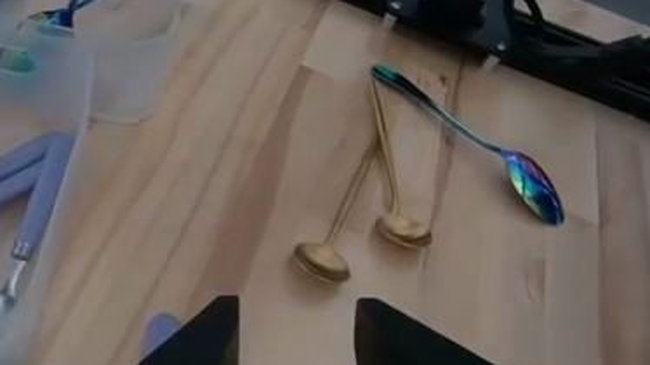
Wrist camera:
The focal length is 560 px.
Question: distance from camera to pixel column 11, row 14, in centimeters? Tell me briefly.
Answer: Pixel column 11, row 14 sits about 43 centimetres away.

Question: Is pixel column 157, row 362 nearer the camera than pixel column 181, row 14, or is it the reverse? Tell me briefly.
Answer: Going with pixel column 157, row 362.

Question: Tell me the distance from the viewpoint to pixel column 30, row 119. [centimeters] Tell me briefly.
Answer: Pixel column 30, row 119 sits about 38 centimetres away.

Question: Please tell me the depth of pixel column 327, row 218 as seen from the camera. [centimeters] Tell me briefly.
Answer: That's 41 centimetres.

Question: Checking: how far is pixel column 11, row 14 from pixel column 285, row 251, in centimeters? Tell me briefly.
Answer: I'd say 29 centimetres.

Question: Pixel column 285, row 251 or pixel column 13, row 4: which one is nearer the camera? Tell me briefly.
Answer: It looks like pixel column 285, row 251 is nearer.

